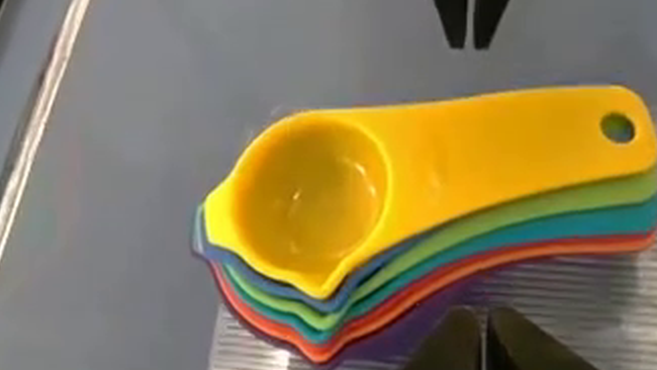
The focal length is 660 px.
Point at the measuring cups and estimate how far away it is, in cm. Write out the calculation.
Position in the image: (417, 225)
Edges: (212, 275), (649, 115)
Apparent size = √((649 − 212)² + (275 − 115)²) = 465 px
Physical size ≈ 14.1 cm
Depth = focal length × physical size ÷ apparent size = 660 × 14.1 ÷ 465 = 20.0 cm
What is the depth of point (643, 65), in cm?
26.9
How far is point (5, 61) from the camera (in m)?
0.355
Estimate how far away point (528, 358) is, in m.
0.085
